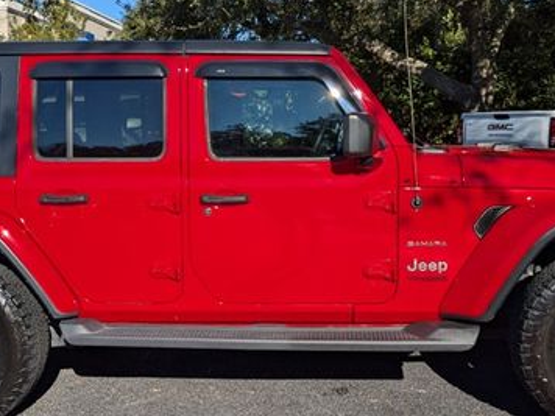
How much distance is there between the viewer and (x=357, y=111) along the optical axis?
137 inches

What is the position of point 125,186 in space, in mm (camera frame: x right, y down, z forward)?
(-764, -110, 3439)

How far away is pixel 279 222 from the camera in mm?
3433

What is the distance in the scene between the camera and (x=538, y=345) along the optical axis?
3.30 metres

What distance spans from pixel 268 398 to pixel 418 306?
1.00 meters

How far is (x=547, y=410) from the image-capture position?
337 centimetres

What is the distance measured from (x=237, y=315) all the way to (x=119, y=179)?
920mm

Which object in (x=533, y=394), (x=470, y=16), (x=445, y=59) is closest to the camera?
(x=533, y=394)

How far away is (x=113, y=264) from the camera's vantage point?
3497 millimetres

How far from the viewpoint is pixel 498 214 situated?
11.3 ft

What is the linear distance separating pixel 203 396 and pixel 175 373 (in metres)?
0.40

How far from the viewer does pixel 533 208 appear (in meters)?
3.38

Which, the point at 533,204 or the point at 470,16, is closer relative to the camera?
the point at 533,204

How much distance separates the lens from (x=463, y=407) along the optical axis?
3.73 m

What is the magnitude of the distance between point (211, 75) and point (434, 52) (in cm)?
1572

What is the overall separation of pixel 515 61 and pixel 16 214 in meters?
17.2

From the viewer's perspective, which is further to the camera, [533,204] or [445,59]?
[445,59]

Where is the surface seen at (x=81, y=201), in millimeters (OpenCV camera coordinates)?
(-982, -32, 3430)

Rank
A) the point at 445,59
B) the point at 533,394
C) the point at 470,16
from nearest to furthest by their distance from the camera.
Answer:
the point at 533,394 < the point at 470,16 < the point at 445,59

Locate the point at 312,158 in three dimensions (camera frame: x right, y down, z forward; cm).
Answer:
(18, -25, 348)

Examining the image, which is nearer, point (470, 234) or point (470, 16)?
point (470, 234)

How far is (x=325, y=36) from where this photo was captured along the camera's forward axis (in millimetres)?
14081

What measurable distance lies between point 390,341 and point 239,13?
1135 centimetres
